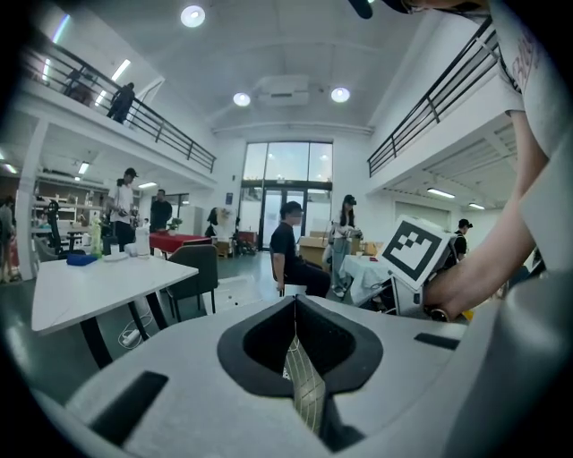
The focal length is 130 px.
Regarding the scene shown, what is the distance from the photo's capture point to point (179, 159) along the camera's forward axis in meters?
2.99

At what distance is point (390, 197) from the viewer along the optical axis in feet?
14.34

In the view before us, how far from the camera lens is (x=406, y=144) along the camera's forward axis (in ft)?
7.46

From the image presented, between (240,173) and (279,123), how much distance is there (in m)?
2.35

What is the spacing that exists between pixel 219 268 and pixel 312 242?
2195 mm

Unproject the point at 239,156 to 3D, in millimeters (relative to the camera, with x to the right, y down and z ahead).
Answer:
(-2069, -2905, 4788)

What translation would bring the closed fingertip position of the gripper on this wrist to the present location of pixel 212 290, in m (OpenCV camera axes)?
(-0.727, 0.500, 0.961)

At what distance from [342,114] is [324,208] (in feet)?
11.53

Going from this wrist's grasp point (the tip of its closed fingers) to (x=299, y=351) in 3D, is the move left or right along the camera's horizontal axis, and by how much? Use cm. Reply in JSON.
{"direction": "right", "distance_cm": 5.3}

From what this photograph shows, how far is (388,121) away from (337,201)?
3.14 meters

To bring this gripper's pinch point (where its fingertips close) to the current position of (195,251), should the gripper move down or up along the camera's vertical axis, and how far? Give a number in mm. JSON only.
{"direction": "down", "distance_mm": 105}

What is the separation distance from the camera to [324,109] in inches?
144.80

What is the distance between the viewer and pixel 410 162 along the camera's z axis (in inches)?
84.75

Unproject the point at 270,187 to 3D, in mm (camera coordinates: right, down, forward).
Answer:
(-800, -1600, 4989)

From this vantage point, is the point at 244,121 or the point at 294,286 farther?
the point at 244,121

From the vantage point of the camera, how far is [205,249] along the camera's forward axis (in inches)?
35.35

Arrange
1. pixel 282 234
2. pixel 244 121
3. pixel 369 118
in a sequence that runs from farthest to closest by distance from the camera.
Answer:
pixel 244 121 → pixel 369 118 → pixel 282 234

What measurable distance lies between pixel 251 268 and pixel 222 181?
382.6cm

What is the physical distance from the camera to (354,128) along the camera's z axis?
13.362ft

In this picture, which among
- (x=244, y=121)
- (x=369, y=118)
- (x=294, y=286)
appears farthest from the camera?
(x=244, y=121)

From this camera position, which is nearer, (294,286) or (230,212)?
(294,286)

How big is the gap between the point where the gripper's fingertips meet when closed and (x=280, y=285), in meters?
1.32

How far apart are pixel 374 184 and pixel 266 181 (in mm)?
3822

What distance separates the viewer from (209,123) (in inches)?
159.44

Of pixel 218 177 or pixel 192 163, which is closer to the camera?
pixel 192 163

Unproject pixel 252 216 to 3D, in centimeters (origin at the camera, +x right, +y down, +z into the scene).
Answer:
(-151.5, -51.1, 502.4)

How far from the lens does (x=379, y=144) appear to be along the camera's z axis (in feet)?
11.96
